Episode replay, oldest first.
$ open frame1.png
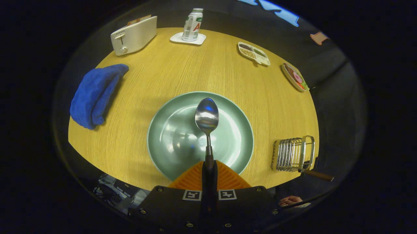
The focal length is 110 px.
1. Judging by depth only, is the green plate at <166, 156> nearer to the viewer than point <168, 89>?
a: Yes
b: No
a
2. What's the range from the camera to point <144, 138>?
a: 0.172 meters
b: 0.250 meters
a
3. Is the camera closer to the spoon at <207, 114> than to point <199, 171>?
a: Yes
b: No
b
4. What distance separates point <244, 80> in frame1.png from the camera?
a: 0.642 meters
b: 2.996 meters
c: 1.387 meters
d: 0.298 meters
d
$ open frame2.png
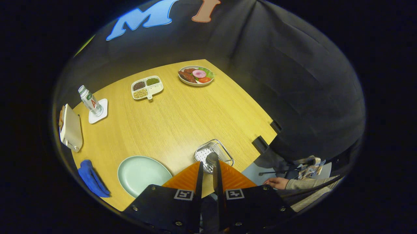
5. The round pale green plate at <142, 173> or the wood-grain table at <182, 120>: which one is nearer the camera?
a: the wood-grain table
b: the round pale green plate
b
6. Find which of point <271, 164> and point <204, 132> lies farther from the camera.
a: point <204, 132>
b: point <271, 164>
b
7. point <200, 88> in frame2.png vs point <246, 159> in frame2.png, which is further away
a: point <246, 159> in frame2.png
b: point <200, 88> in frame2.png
b
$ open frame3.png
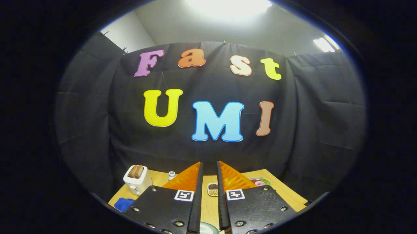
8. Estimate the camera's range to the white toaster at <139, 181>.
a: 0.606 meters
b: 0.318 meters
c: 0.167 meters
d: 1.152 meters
b
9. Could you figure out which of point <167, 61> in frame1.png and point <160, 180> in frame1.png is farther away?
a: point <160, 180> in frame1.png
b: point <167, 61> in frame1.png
b
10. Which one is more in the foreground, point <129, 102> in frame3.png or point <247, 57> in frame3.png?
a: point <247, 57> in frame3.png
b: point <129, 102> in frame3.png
b
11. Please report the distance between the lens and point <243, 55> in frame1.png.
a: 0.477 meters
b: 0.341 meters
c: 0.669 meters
b
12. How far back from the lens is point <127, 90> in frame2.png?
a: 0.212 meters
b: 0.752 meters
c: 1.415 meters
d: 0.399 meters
d
